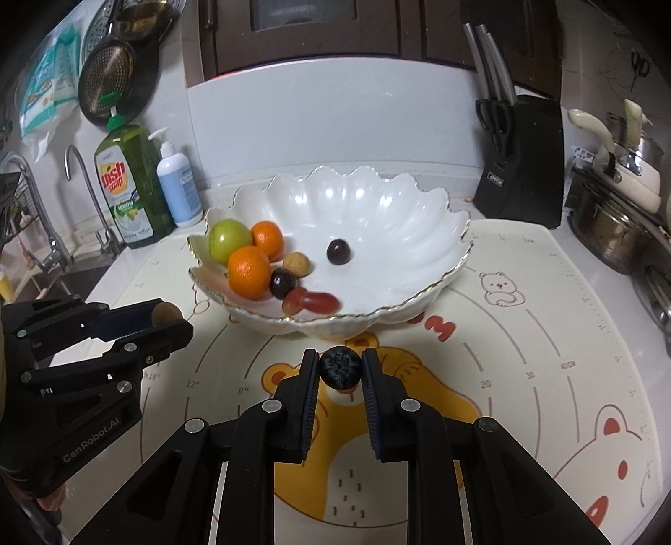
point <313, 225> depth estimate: 34.5 centimeters.
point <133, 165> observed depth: 27.6 centimeters.
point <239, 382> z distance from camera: 19.0 centimeters.
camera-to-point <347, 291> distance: 25.3 centimeters.
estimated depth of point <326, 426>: 16.3 centimeters.
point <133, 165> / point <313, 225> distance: 31.6 centimeters.
